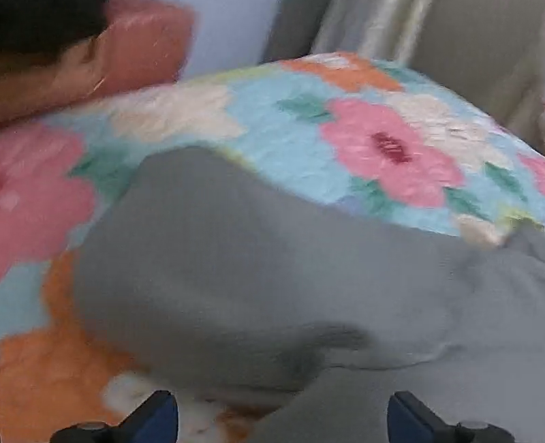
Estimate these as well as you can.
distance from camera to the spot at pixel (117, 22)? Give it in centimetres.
About 40 centimetres.
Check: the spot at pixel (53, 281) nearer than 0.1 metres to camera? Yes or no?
no
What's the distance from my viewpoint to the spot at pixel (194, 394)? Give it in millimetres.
It's about 208 millimetres away.
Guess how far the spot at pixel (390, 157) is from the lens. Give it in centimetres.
Depth: 47 centimetres.
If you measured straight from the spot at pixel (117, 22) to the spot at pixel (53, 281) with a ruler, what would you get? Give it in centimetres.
Roughly 27 centimetres in a straight line.
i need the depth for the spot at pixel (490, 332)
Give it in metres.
Somewhere near 0.29 metres.
